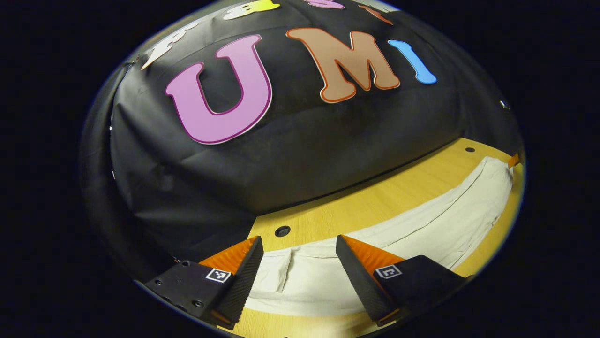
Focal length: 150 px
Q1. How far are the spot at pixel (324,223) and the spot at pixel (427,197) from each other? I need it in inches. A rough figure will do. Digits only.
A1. 12

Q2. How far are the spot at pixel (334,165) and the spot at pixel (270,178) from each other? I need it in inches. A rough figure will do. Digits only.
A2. 7

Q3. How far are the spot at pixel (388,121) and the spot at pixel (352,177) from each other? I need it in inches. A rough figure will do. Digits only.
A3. 9

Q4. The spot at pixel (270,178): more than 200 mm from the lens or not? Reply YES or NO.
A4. YES

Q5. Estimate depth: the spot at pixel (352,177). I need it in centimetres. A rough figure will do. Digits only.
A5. 45

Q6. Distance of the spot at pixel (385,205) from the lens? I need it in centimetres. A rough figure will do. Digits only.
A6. 36

